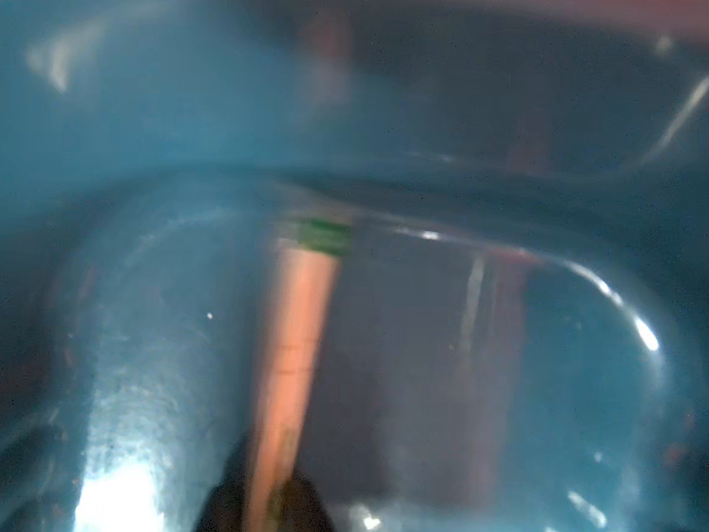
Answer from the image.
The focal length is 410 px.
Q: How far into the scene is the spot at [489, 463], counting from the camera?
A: Around 105 millimeters.
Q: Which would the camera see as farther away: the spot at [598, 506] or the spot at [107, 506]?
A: The spot at [598, 506], I'd say.
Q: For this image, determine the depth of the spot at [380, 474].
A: I'd estimate 99 millimeters.
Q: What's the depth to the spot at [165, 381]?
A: Roughly 86 millimeters.
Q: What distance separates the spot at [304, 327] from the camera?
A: I'd estimate 91 millimeters.
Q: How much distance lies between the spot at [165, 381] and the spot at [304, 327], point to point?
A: Roughly 34 millimeters.
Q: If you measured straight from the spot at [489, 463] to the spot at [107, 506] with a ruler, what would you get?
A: That's roughly 92 millimeters.
